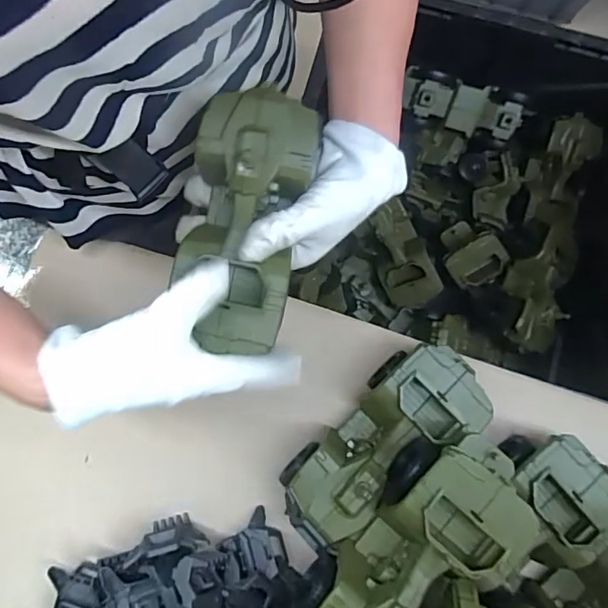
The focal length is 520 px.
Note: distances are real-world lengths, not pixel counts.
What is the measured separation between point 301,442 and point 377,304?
353mm

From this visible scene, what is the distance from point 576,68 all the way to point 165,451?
2.909ft

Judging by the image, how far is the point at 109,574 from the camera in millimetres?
431

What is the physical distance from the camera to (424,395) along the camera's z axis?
1.569ft

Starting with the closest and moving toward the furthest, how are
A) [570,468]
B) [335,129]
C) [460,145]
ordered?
[335,129], [570,468], [460,145]

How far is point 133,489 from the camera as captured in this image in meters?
0.482

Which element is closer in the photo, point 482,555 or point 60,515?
point 482,555

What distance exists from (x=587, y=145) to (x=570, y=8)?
2.532 ft

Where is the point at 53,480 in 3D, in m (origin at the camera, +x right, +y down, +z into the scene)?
(-0.230, 0.158, 0.476)

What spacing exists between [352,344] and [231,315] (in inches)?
7.90

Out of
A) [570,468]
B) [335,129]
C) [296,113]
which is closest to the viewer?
[296,113]

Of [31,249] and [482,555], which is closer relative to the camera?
[482,555]

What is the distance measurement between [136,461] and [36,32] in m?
0.394

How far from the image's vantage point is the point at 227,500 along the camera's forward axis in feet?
1.613

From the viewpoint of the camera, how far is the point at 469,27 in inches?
26.73

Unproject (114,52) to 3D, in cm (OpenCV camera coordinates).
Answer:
(-9.3, -12.4, 23.1)

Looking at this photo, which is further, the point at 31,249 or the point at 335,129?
the point at 31,249

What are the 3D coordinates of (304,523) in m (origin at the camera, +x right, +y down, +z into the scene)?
(-0.003, 0.166, 0.436)

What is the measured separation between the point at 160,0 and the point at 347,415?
0.393 m

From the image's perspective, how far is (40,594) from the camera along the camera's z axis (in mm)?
462

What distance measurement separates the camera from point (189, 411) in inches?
19.86

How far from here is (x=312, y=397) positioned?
0.514 metres

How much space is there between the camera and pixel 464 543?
1.356 feet
